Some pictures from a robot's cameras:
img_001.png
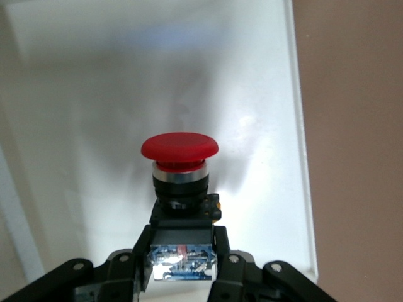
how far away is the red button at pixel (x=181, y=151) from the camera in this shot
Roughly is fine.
about 120 mm
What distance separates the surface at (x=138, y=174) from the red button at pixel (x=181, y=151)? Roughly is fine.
about 102 mm
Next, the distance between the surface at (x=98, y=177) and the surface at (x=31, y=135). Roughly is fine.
about 64 mm
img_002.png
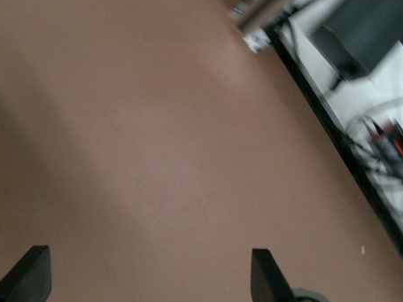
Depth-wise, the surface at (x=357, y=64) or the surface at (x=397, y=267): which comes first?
the surface at (x=357, y=64)
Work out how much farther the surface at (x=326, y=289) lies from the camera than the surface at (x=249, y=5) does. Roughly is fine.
about 88 mm
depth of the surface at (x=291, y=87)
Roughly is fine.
about 594 mm
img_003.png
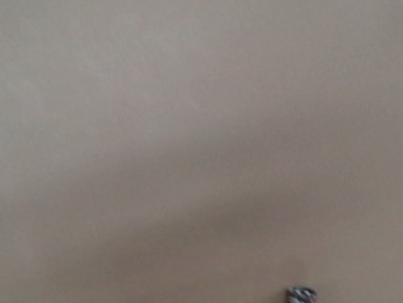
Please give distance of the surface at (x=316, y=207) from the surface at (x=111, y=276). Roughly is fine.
about 225 mm
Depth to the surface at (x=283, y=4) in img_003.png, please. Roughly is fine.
about 541 mm
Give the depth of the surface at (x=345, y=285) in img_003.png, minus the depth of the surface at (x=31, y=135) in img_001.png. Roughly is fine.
379 mm
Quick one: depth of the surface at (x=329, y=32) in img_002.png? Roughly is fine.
about 471 mm
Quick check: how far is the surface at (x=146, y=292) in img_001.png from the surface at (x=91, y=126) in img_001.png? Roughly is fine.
about 158 mm
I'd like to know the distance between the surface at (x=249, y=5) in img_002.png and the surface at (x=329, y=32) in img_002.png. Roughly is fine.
about 123 mm
